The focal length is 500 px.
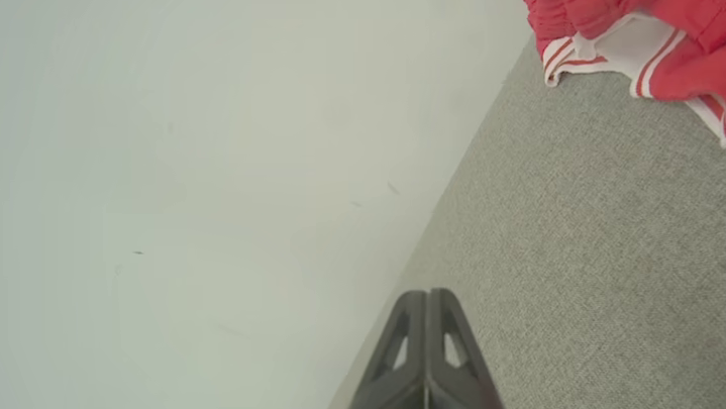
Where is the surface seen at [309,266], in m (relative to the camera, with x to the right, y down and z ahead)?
(-0.065, 0.077, 0.631)

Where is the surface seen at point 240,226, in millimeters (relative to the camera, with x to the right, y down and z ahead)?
(-140, 28, 610)

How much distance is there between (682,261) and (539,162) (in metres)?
0.139

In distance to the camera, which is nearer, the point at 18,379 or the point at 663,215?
the point at 663,215

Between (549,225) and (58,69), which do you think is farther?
(58,69)

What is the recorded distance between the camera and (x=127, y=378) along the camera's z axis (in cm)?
69.7

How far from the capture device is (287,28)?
52.9 cm

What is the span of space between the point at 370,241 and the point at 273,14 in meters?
0.258

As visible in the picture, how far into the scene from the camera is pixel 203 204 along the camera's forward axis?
23.61 inches

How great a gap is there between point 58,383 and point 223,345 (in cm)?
23.1

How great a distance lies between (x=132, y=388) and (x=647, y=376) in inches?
28.26

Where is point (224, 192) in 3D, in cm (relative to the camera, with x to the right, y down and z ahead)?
(-15.1, -1.1, 59.4)

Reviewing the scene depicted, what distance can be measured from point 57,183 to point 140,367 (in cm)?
25.9

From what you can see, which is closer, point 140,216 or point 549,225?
point 549,225

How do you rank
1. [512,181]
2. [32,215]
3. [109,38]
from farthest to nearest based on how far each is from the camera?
1. [32,215]
2. [109,38]
3. [512,181]

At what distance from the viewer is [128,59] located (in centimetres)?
54.2

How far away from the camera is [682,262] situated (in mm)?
160

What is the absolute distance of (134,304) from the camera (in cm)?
65.1

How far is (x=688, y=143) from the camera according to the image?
0.591 ft

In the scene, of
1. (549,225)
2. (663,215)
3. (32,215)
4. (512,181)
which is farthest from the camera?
(32,215)

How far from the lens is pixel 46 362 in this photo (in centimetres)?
68.4

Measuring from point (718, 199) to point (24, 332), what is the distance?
76.5cm

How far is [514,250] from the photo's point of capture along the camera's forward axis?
0.277 meters
